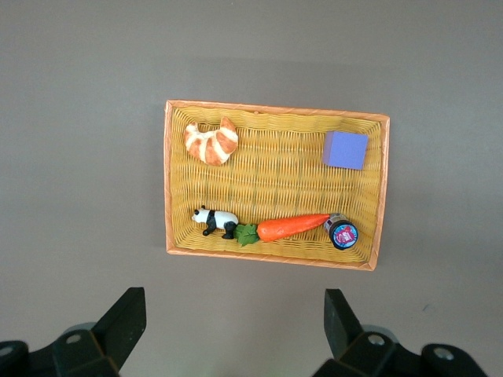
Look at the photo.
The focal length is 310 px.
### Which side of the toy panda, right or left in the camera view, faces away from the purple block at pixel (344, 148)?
Left

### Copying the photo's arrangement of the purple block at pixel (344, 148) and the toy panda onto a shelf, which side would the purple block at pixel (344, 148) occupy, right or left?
Right

